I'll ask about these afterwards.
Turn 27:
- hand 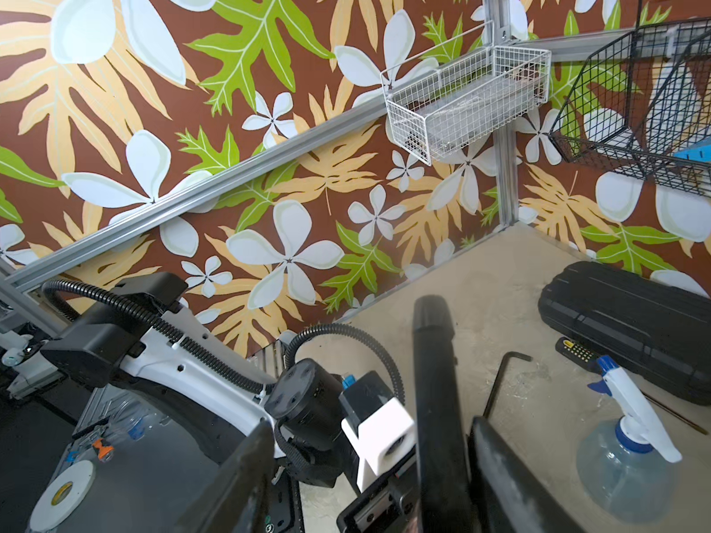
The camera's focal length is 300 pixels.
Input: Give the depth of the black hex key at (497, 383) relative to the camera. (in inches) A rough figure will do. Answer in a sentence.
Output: The black hex key at (497, 383) lies at roughly 20 inches from the camera.
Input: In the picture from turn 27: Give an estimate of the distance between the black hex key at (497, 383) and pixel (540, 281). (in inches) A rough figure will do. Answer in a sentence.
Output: The distance separating the black hex key at (497, 383) and pixel (540, 281) is roughly 10 inches.
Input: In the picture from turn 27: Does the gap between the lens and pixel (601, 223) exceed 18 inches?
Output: Yes
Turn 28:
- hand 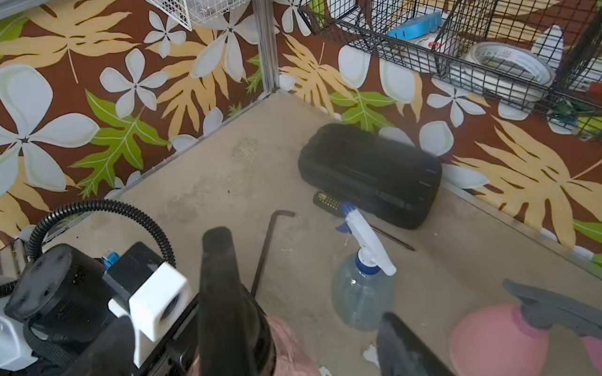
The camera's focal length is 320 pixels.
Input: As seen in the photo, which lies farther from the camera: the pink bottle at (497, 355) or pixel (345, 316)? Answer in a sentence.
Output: Comparing pixel (345, 316) and the pink bottle at (497, 355), the more distant object is pixel (345, 316).
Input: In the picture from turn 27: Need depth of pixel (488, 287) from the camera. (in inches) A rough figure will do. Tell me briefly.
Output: The photo places pixel (488, 287) at a depth of 27 inches.
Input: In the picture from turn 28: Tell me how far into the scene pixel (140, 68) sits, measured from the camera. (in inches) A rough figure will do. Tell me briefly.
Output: The photo places pixel (140, 68) at a depth of 24 inches.
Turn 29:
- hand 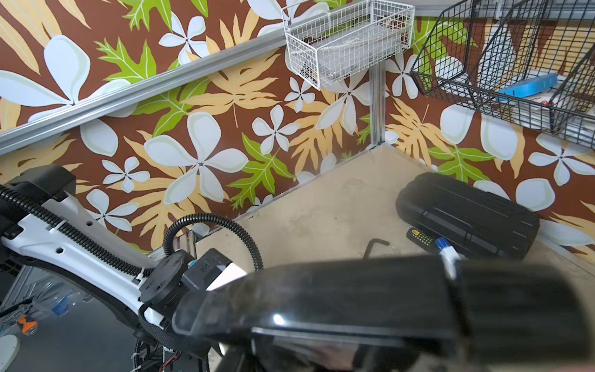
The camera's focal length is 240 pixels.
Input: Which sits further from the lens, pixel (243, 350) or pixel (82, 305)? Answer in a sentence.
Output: In terms of distance to the camera, between pixel (82, 305) and pixel (243, 350) the larger belongs to pixel (82, 305).
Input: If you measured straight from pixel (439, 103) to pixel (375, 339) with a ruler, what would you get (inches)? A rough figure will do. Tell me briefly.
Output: The distance of pixel (439, 103) from pixel (375, 339) is about 28 inches.
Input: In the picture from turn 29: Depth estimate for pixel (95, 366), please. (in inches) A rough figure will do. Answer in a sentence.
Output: Seen from the camera, pixel (95, 366) lies at a depth of 20 inches.
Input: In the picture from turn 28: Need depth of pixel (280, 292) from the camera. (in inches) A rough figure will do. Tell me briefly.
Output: The depth of pixel (280, 292) is 22 inches.
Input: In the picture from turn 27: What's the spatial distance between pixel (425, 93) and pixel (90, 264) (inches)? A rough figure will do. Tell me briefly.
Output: As the crow flies, pixel (425, 93) to pixel (90, 264) is 28 inches.
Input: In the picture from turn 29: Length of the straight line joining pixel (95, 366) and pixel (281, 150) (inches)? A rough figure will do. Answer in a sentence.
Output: Pixel (281, 150) lies at a distance from pixel (95, 366) of about 26 inches.
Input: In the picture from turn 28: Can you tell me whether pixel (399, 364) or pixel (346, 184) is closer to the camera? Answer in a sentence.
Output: Of pixel (399, 364) and pixel (346, 184), the camera is closer to pixel (399, 364).
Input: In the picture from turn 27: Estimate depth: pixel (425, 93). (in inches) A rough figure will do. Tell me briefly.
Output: Pixel (425, 93) is at a depth of 24 inches.
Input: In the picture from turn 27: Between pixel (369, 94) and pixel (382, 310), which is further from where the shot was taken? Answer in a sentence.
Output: Comparing how far pixel (382, 310) and pixel (369, 94) are from the camera, the farther is pixel (382, 310).
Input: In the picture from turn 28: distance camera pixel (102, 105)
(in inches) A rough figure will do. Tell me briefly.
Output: The z-distance from the camera to pixel (102, 105) is 24 inches.
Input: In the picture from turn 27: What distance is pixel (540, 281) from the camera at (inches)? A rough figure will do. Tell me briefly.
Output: Pixel (540, 281) is at a depth of 25 inches.
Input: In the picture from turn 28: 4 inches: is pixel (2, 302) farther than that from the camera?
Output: Yes
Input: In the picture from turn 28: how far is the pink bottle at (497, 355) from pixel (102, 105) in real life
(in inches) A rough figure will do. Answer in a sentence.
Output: The distance of pixel (102, 105) from the pink bottle at (497, 355) is about 29 inches.
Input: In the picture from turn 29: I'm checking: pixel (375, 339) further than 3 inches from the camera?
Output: No
